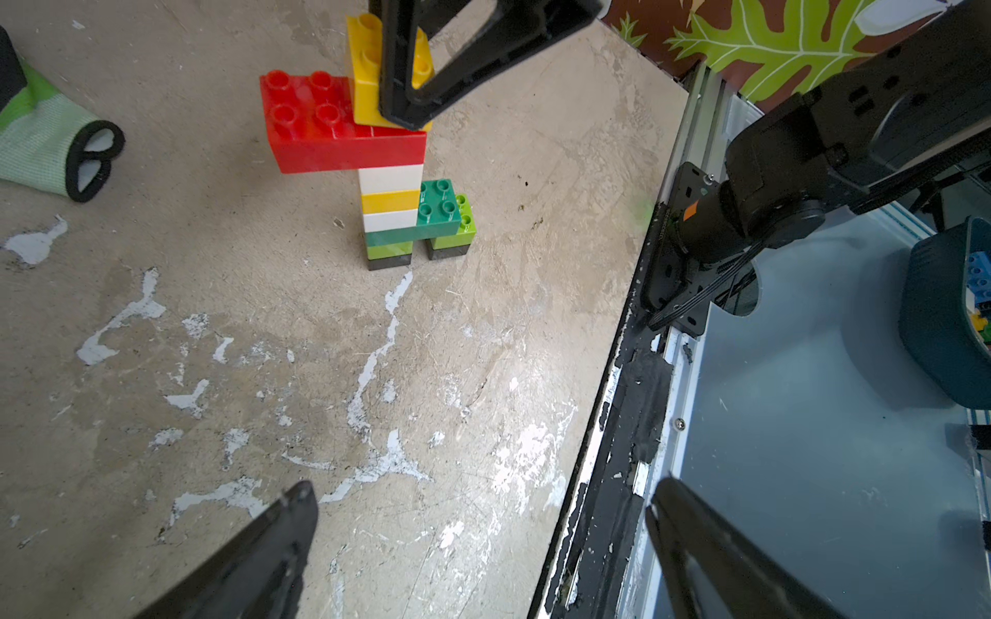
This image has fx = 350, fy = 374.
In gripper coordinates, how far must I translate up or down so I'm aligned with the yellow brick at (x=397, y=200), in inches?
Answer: up by 1.9 in
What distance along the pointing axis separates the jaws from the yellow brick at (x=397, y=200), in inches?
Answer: ~5.2 in
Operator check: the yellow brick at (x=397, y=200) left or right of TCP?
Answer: left
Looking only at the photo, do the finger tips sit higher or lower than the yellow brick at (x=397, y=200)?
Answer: lower
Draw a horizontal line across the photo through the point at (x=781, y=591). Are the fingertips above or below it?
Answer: above
